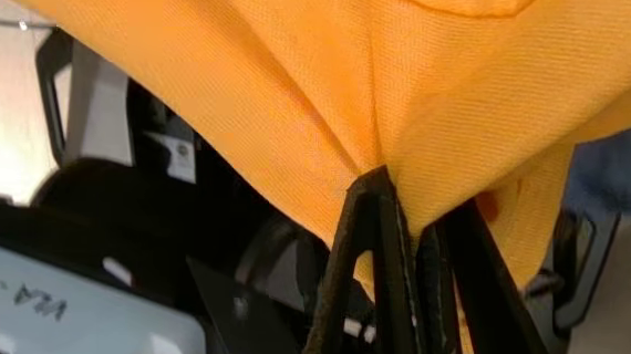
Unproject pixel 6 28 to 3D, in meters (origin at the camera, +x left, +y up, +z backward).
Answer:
(0.463, 0.221, -1.099)

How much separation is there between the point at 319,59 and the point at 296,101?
0.038 feet

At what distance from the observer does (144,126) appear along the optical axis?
73.2cm

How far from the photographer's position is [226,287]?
1.251 feet

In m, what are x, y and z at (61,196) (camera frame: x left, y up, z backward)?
(0.167, -0.014, -0.476)

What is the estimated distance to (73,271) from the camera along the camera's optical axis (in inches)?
15.30

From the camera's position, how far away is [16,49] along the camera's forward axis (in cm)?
111.2

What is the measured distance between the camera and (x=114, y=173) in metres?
0.51

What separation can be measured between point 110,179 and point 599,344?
0.71 meters

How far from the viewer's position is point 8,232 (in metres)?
0.41

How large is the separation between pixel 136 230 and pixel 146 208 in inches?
1.30

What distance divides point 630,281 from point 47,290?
0.72 metres

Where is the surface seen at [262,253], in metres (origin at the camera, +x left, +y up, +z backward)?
(0.033, -0.049, -0.451)

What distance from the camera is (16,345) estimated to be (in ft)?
1.11

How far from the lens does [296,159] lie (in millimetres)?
161

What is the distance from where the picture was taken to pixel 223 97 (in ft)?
0.56

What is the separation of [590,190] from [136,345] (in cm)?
22.6
